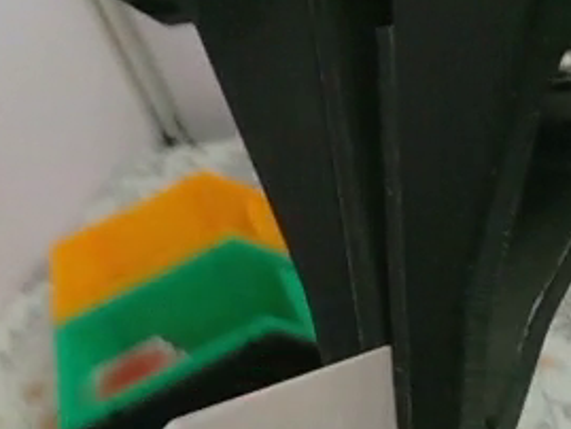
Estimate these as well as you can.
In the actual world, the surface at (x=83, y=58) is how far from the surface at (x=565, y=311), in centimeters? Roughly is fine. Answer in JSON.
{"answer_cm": 61}
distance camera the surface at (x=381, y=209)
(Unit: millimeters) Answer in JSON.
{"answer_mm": 120}
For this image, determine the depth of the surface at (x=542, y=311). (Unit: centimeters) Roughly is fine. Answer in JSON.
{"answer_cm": 14}
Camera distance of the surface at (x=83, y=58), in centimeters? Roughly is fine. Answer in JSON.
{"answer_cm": 99}
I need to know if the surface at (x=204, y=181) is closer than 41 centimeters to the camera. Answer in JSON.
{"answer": false}
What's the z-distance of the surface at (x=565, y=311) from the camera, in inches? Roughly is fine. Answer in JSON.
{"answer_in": 23}
